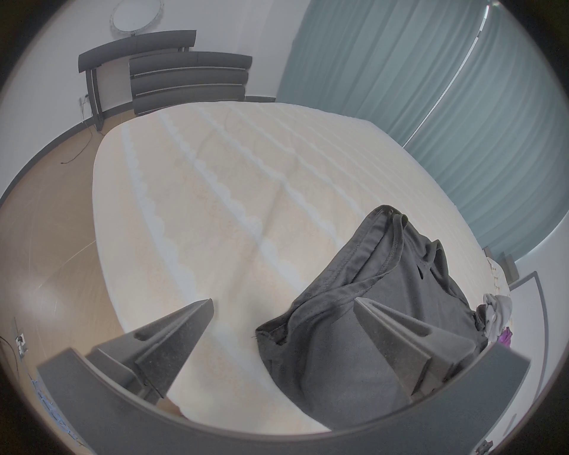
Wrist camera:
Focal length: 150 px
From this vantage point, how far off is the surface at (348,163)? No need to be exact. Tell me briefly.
Maybe 301 mm.

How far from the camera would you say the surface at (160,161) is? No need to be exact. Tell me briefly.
Close to 155 mm.

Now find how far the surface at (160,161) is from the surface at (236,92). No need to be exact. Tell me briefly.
About 1923 mm apart.

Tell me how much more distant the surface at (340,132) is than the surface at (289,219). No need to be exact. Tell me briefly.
252 mm farther.

